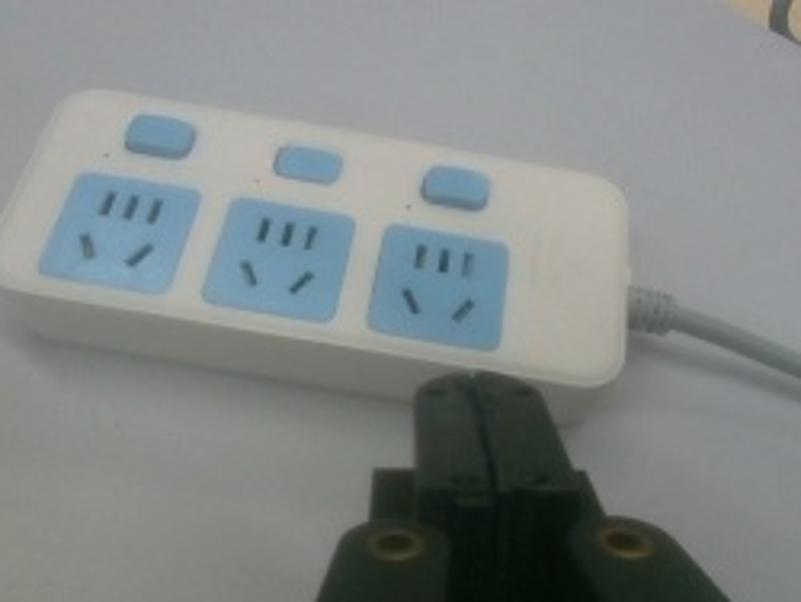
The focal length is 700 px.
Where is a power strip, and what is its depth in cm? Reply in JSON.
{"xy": [251, 244], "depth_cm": 18.3}
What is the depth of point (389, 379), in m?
0.19
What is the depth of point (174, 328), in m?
0.18
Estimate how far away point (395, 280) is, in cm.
18.3
